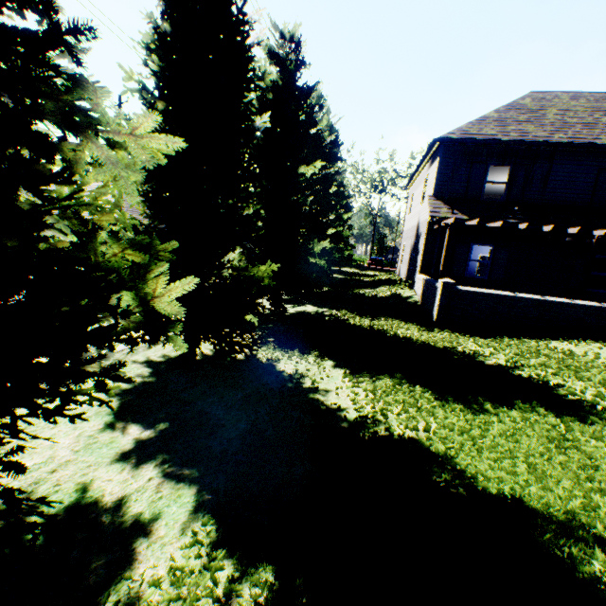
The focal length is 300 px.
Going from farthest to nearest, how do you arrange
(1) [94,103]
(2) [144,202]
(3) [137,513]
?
1. (2) [144,202]
2. (3) [137,513]
3. (1) [94,103]

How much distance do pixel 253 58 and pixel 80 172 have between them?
4952 millimetres

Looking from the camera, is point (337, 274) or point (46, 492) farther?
point (337, 274)

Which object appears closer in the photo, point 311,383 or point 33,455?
point 33,455

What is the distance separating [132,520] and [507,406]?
587 centimetres

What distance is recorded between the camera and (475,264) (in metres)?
19.8

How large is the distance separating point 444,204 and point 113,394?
14.3 metres

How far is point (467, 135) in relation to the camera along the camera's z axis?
13.5 metres

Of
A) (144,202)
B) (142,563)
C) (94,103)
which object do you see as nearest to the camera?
(94,103)

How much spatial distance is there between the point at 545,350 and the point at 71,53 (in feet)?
33.7

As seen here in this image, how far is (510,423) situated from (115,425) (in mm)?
6197

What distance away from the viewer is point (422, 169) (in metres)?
17.8

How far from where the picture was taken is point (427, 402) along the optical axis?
5.46 metres

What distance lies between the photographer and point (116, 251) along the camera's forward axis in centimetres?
203

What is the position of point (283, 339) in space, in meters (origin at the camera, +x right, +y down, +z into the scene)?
(-0.63, 1.18, 9.77)

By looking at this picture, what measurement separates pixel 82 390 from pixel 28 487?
118cm

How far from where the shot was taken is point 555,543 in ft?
9.03

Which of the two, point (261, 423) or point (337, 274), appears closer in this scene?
point (261, 423)

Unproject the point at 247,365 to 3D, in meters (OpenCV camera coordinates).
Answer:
(-1.41, 1.58, 7.70)

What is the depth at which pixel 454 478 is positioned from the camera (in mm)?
3635

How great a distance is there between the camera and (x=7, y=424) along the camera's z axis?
79.0 inches

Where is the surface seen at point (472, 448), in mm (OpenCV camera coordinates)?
(2285, 1954, 4074)

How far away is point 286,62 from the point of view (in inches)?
429
